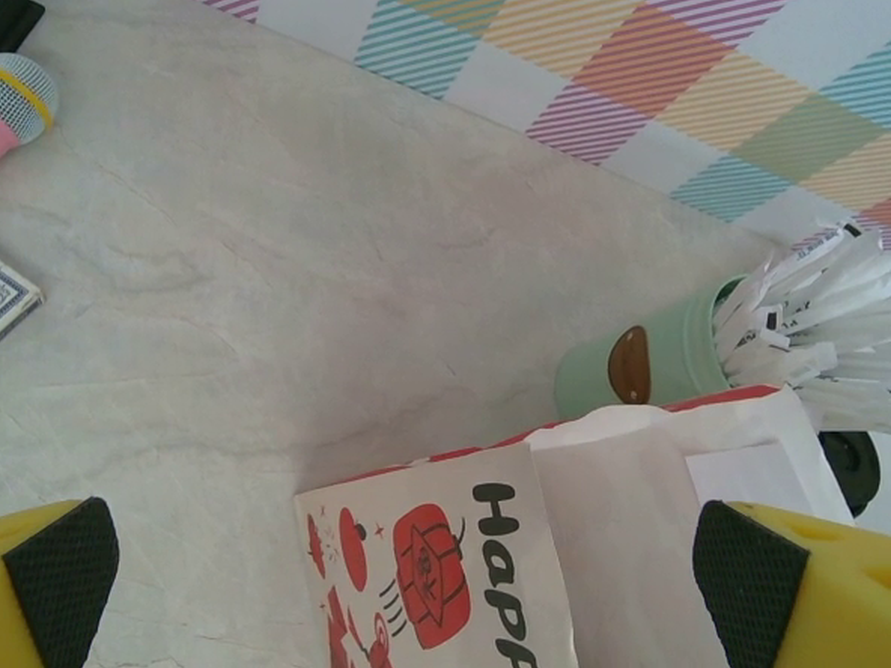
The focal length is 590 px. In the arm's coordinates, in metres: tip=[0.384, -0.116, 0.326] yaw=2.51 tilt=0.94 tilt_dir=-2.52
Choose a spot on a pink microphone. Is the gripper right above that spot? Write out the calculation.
Pink microphone: pixel (6, 98)
Going straight down, the gripper lands at: (203, 561)
Gap right in the picture ~ -0.153 m
Gap up in the picture ~ 0.256 m
Picture right, in the arm's axes = (cos(yaw), sin(yaw)) = (cos(2.51), sin(2.51)) = (-0.807, 0.590)
Picture up, in the arm's axes = (-sin(yaw), cos(yaw)) = (-0.590, -0.807)
Move = gap right * picture right + gap up * picture up = -0.153 * (-0.807, 0.590) + 0.256 * (-0.590, -0.807) = (-0.028, -0.297) m
Goal = tip + move = (0.384, -0.116) + (-0.028, -0.297) = (0.356, -0.413) m
Distance to move = sqrt((-0.028)**2 + (-0.297)**2) = 0.298 m
Lined up (within 0.02 m)? 0.298 >= 0.02, so no
